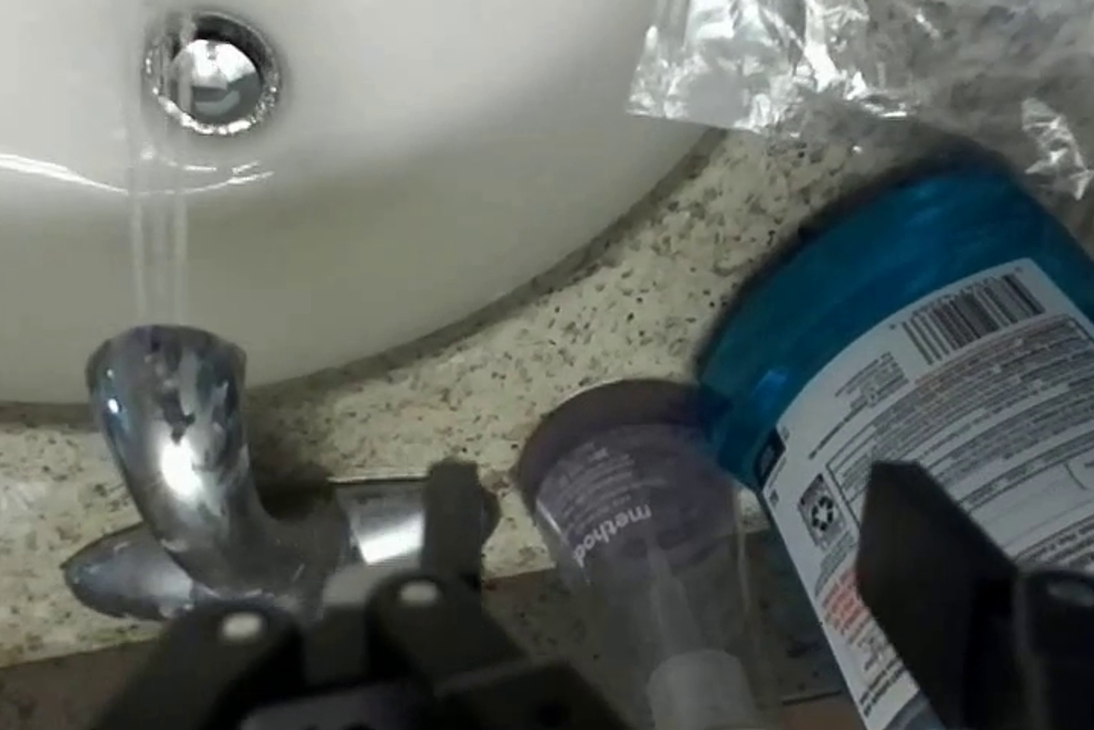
the round metal drain how wide
Give it in centimeters. Round it.
=> About 5 cm, judging by the image.
the depth at the round metal drain, in centimeters? Round it.
=> Depth: 42 cm.
